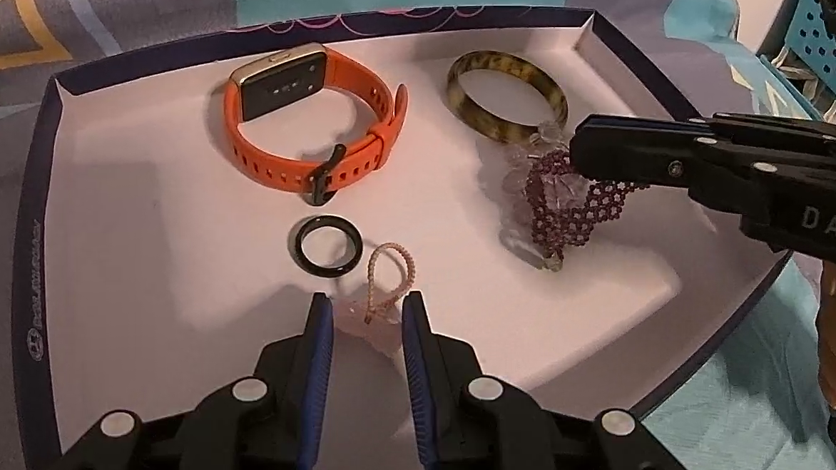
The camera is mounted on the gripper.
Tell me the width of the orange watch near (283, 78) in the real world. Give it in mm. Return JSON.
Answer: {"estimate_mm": 67}
